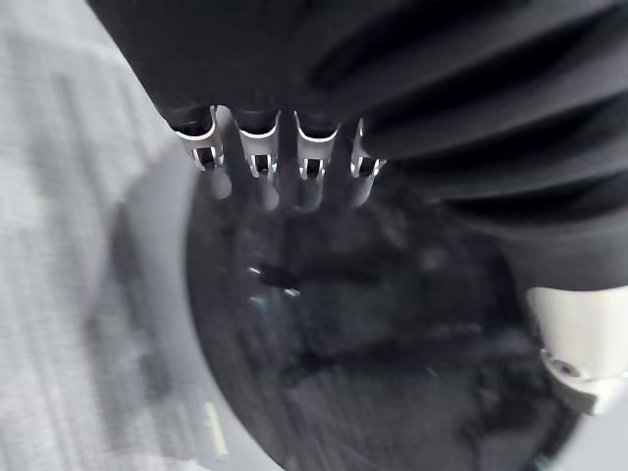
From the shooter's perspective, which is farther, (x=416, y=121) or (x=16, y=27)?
(x=16, y=27)

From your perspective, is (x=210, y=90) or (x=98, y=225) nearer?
(x=210, y=90)

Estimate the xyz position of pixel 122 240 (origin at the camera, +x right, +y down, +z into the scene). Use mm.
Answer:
(-366, -7, 544)

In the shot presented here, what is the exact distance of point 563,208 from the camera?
0.071 meters

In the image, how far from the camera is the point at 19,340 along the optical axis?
42.0 centimetres

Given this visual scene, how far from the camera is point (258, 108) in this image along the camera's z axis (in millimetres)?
80

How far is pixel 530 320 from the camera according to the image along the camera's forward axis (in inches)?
5.95

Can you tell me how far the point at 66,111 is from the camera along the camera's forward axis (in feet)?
1.704

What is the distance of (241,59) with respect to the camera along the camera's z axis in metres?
0.062

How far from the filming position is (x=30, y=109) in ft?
1.582

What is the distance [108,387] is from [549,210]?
2.061ft

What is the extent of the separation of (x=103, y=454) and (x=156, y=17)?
2.088 ft

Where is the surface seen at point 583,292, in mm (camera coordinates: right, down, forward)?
(99, 18, 112)

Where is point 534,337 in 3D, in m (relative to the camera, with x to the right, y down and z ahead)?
(0.124, 0.054, 0.173)

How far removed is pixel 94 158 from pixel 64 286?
233 mm

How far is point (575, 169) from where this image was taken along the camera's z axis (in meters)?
0.061

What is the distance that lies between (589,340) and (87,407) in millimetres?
624

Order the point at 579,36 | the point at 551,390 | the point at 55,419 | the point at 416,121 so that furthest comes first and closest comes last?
the point at 55,419 > the point at 551,390 > the point at 416,121 > the point at 579,36

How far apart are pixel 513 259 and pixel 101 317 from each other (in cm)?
59.9

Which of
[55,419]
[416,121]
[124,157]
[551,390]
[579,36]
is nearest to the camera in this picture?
[579,36]

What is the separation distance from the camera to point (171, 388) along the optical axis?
549 mm

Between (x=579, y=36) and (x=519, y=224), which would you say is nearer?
(x=579, y=36)

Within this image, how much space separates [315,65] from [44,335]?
1.932 feet
